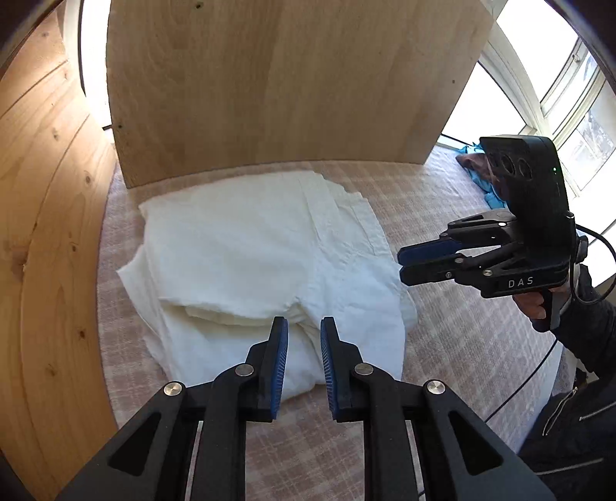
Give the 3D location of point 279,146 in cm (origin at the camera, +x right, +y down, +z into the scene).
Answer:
(-3.3, -15.1, 28.9)

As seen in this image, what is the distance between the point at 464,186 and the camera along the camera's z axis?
0.472m

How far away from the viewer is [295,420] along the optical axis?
17.0 cm

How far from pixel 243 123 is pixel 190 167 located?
0.279 ft

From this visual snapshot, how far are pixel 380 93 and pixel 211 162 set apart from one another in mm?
257

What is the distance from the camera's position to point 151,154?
8.40 inches

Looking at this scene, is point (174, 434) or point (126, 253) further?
point (126, 253)

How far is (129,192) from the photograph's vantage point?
0.741 feet

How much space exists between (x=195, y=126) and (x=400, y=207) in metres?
0.306

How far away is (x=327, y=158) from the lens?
13.41 inches

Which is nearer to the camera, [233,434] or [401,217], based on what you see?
[233,434]

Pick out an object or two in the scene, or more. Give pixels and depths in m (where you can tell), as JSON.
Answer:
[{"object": "pale plywood panel", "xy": [277, 85], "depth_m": 0.214}, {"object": "white garment", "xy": [270, 262]}, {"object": "pink-and-cream checked cloth", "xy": [443, 347], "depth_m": 0.244}]

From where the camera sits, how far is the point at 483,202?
0.478 meters

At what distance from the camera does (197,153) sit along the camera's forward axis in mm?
244

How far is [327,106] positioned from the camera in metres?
0.263

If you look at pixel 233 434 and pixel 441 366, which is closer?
pixel 233 434

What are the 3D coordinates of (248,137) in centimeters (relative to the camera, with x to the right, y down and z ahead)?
(-6.8, -15.1, 25.9)

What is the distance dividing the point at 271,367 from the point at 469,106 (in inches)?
37.14
